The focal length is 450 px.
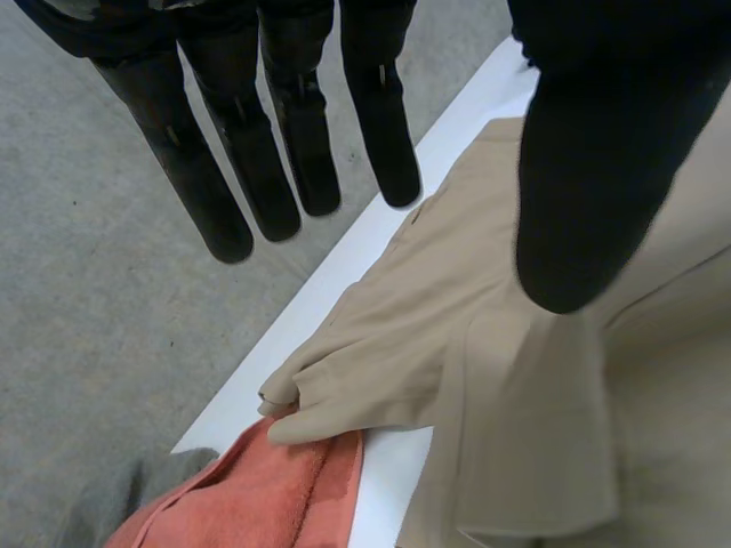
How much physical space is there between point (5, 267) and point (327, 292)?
1.331 feet

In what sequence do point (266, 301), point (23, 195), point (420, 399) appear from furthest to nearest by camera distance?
point (266, 301) > point (23, 195) > point (420, 399)

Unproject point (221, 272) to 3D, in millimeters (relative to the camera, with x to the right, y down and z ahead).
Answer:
(-221, -8, 681)

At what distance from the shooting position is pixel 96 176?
599mm

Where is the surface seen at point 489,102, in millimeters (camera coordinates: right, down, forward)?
(191, -274, 695)

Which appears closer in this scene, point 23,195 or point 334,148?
point 23,195

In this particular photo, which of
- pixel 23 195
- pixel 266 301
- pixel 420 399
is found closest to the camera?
pixel 420 399

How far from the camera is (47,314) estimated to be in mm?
579

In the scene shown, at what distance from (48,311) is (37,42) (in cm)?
34.2

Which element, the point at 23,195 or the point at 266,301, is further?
the point at 266,301

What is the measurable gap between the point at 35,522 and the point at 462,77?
39.16 inches

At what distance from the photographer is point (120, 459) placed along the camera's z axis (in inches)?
24.63

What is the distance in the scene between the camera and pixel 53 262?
1.902ft

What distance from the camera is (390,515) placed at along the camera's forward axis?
28.1 centimetres

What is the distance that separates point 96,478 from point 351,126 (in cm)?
66.1

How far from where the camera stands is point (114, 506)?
0.525 metres

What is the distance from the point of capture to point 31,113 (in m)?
0.563

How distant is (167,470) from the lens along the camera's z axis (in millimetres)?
536

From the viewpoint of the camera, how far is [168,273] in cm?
64.6

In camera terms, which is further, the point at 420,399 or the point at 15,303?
the point at 15,303

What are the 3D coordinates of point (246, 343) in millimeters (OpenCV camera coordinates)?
(-189, 102, 702)

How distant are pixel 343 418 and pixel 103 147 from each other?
52.0cm
